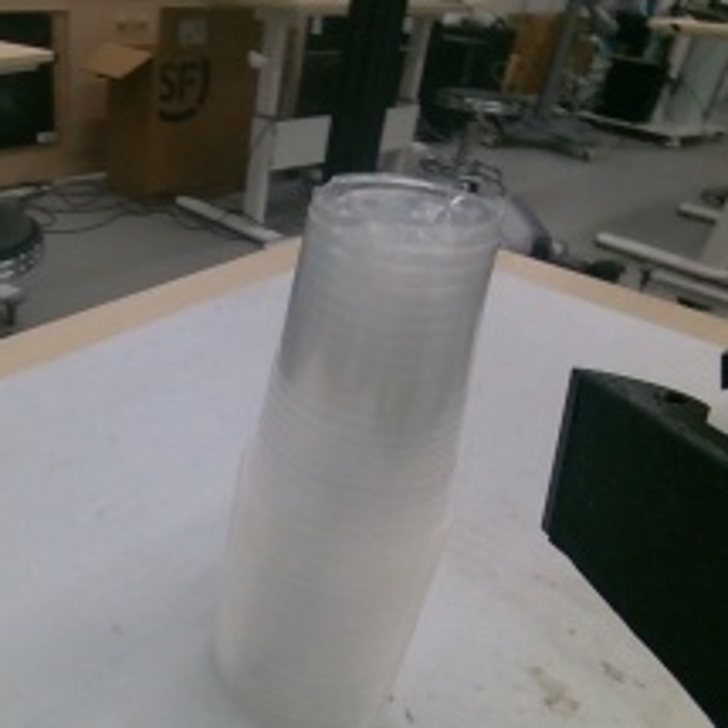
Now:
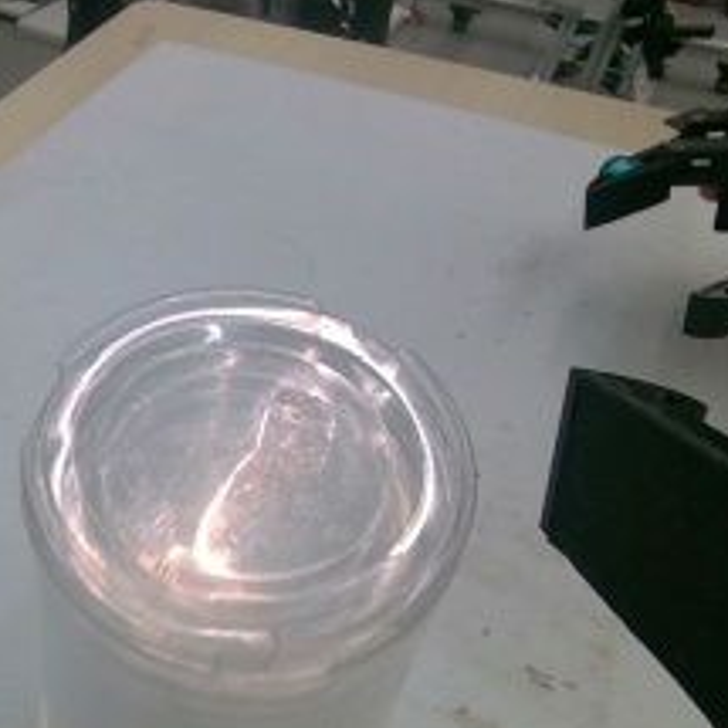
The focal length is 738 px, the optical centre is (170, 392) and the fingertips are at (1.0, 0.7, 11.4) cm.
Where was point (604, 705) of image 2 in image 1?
[668, 705]
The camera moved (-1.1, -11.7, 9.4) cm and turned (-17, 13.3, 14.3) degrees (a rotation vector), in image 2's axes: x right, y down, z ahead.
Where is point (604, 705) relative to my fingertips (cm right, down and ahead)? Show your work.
Match in image 1: (668, 705)
Lens distortion: small
Without the rotation = (668, 705) rotated by (17, -13.3, -14.3) degrees = (457, 360)
Shift in y = 360 - 705 = -345 px
Pixels from centre = 360 - 392 = -32 px
Depth = (focal length * move down - pixels from centre * move ahead) / shift = (738 * (-11.7) - (-32) * 9.4) / (-345) = (-8634.6 - (-300.8)) / (-345) = -8333.8 / (-345) = 24.2 cm
Right of the camera ~ 14.5 cm
Down from the camera ~ 10.4 cm
Offset = (right, down, depth) - fingertips = (14.5, 10.4, 24.2) - (1.0, 0.7, 11.4) = (13.5, 9.7, 12.8) cm
Between the fingers? no
